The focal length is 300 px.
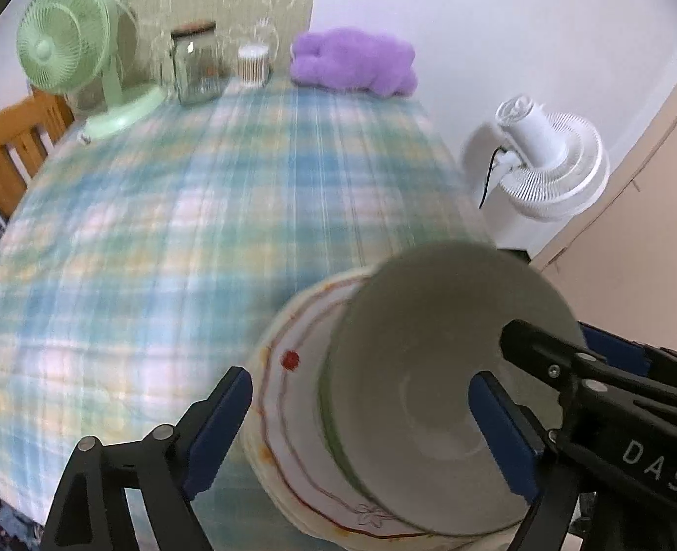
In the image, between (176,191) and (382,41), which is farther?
(382,41)

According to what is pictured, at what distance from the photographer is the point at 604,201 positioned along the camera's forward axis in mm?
739

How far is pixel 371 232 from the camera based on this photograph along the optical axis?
0.304m

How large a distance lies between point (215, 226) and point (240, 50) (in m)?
0.350

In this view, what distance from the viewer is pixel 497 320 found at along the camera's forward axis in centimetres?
14.0

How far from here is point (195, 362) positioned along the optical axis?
215 mm

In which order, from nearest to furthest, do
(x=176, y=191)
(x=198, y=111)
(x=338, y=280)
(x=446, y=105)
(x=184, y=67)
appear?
(x=338, y=280) → (x=176, y=191) → (x=184, y=67) → (x=198, y=111) → (x=446, y=105)

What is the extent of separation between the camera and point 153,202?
29.1cm

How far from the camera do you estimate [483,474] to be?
107 mm

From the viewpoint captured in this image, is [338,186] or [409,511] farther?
[338,186]

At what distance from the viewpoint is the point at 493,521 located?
0.253 feet

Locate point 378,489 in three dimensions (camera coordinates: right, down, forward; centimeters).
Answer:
(1.3, 7.5, 8.6)

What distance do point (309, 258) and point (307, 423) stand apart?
0.154 meters

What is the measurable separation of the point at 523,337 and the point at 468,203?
11.24 inches

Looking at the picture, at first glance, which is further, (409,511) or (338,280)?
(338,280)

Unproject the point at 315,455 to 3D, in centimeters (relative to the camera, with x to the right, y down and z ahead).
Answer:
(-1.5, 10.4, 15.3)

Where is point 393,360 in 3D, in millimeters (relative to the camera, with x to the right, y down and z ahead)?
(26, 39, 135)

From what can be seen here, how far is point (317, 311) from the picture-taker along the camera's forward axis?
0.196 meters

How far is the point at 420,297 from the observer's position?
13.7cm

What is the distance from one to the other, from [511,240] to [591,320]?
0.487 metres

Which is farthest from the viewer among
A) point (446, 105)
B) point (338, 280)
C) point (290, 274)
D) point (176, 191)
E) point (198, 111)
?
point (446, 105)

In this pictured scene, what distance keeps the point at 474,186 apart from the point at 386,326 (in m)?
0.863

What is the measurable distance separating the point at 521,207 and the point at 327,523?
65.8 centimetres
